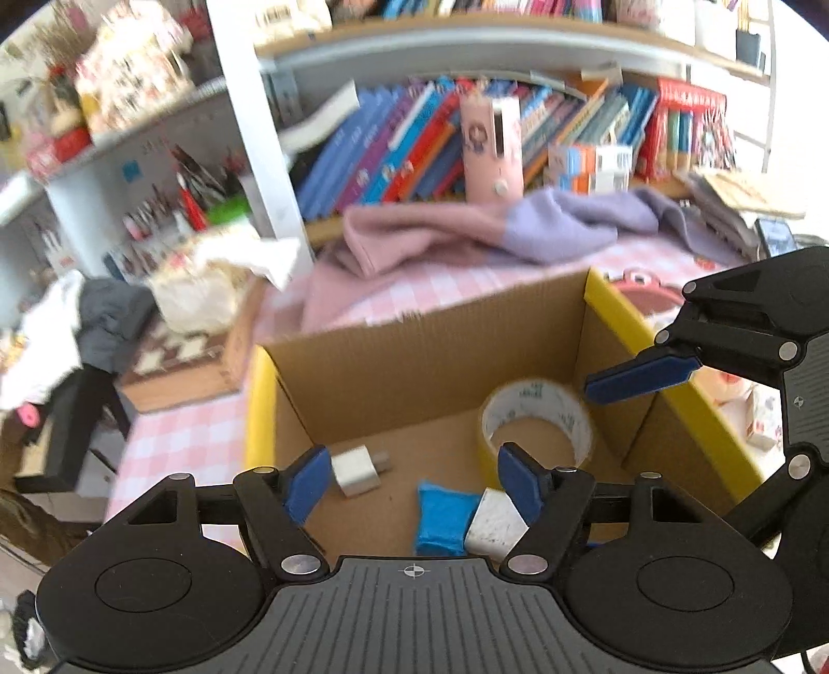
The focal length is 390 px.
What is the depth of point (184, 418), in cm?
35.4
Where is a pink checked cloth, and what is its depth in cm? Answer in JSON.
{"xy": [175, 439], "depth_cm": 33.5}
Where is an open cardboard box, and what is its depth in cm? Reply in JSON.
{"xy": [430, 352], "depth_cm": 26.1}
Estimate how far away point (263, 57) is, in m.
0.339
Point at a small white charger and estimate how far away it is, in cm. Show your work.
Pixel: (358, 468)
Opposite edges: (354, 448), (370, 490)
Size in pixels = √((370 - 354)² + (490 - 448)²) = 45 px
Real size ≈ 3.3 cm
Depth = focal length × real size / size in pixels = 390 × 3.3 / 45 = 28.6 cm
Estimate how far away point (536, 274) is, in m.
0.452
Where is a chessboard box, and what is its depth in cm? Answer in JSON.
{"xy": [183, 367], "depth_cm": 34.1}
